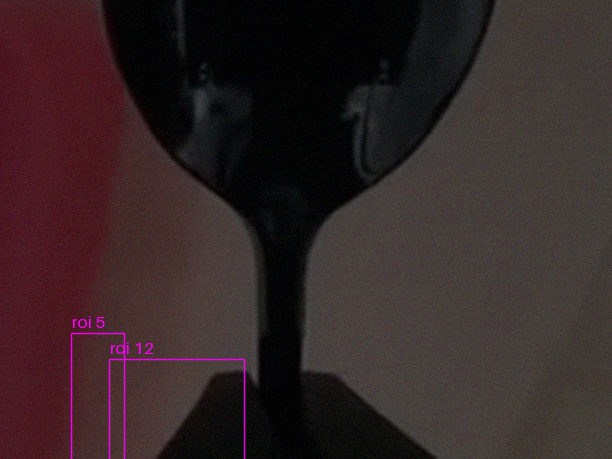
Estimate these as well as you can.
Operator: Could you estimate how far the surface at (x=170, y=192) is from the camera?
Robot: 25.5 centimetres
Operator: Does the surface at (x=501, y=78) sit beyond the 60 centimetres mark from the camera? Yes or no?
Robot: No
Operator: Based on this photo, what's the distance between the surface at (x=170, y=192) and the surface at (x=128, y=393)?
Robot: 5.8 centimetres
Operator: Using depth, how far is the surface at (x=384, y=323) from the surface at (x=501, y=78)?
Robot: 6.4 centimetres
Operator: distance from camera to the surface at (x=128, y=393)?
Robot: 27.3 centimetres
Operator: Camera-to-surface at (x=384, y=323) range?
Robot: 25.3 centimetres
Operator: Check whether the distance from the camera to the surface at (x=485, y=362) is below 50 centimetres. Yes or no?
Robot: Yes
